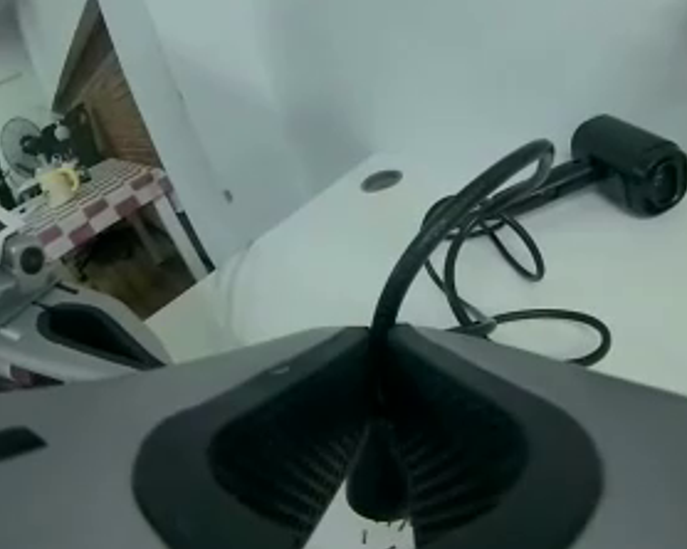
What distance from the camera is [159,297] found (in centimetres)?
222.9

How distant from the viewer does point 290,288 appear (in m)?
0.44

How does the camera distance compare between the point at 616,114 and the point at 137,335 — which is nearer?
the point at 137,335

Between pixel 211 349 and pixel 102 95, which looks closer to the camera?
pixel 211 349

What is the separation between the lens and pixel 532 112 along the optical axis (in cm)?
41.6

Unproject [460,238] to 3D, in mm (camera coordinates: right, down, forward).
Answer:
(119, -33, 374)

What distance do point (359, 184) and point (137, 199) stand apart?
1.10 metres

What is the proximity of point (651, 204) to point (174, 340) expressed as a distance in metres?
0.52

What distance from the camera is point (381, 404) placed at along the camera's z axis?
0.12 m

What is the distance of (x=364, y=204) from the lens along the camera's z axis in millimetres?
537

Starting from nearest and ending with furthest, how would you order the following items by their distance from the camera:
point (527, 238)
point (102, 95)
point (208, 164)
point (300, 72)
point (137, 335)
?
point (137, 335) < point (527, 238) < point (300, 72) < point (208, 164) < point (102, 95)

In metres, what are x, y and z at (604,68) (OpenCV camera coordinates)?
(0.300, -0.216, 0.317)

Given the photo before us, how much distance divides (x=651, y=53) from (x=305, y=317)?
0.47 meters

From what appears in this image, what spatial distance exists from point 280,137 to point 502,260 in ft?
2.13

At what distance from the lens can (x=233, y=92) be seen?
0.73m

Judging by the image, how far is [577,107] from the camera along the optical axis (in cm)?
37.2

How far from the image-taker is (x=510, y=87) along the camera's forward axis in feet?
1.36
